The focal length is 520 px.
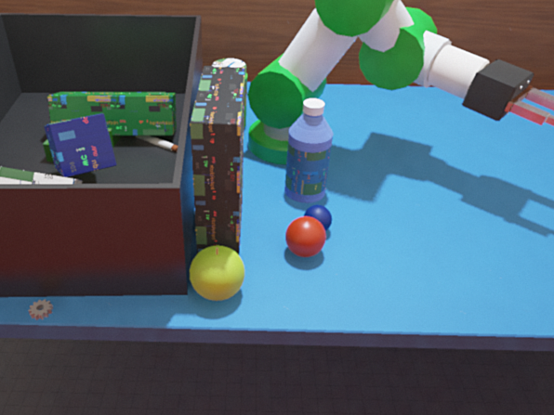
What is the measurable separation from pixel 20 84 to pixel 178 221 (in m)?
0.71

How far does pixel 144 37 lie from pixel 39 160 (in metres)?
0.34

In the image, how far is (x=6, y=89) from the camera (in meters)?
1.02

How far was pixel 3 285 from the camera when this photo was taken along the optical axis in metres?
0.63

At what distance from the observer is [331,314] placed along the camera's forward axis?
65.3cm

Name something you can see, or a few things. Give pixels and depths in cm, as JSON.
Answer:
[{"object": "box", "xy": [119, 110], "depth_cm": 90.8}, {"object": "gear", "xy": [42, 313], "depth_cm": 61.5}, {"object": "marker", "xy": [158, 142], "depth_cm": 93.7}]

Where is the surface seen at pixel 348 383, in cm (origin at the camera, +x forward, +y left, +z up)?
(130.6, -17.7, -44.2)

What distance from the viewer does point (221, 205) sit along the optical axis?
2.085 feet

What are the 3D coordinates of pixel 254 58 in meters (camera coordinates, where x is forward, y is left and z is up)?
(1.236, 0.055, 0.357)

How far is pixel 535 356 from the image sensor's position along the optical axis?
4.634 feet

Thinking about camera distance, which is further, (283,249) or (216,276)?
(283,249)

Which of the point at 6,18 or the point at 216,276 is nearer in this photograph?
the point at 216,276

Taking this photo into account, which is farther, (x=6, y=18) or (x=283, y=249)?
(x=6, y=18)

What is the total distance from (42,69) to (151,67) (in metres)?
0.23

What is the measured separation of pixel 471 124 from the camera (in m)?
1.08

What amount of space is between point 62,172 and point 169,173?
244mm

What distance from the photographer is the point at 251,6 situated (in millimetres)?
1161

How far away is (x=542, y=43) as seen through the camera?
1239 mm
